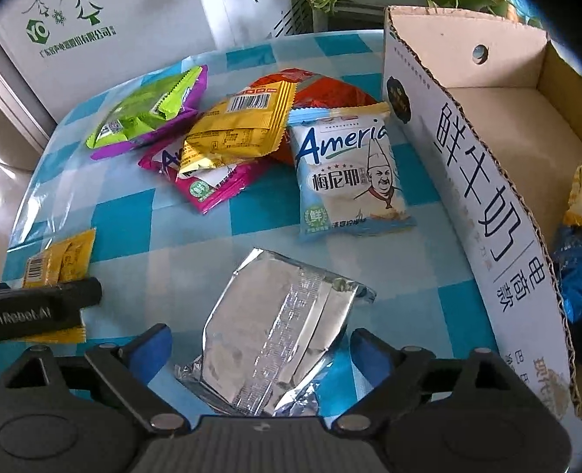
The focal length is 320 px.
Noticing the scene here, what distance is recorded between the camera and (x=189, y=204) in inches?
8.19

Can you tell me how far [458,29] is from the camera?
0.189m

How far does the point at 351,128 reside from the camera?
0.180m

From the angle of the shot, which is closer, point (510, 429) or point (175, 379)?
point (510, 429)

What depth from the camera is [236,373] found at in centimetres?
12.7

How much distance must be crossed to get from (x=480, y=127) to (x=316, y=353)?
21.0cm

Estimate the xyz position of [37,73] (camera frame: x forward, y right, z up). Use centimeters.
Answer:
(42.9, -48.8, 33.3)

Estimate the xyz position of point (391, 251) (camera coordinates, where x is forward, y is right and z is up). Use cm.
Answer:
(17.9, 5.8, -0.8)

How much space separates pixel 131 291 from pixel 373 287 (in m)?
0.144

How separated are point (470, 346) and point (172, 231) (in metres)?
0.191

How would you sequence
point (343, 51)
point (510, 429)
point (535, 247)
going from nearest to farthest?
point (510, 429), point (535, 247), point (343, 51)

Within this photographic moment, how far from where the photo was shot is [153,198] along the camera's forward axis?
21.5 centimetres

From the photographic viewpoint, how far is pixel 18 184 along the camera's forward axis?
70.1cm

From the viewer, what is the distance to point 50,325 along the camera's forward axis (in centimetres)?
12.3

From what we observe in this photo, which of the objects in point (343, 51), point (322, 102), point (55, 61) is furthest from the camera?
point (55, 61)

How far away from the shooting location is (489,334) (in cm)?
14.7

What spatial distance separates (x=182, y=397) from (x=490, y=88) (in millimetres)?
337

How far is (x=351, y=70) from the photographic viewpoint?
0.290m

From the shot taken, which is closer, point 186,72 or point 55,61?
point 186,72

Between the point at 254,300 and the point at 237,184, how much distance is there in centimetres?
9.0

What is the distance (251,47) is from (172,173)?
232 millimetres

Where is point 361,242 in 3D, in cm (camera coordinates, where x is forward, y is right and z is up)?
(18.3, 4.1, -0.3)

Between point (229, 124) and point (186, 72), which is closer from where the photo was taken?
point (229, 124)
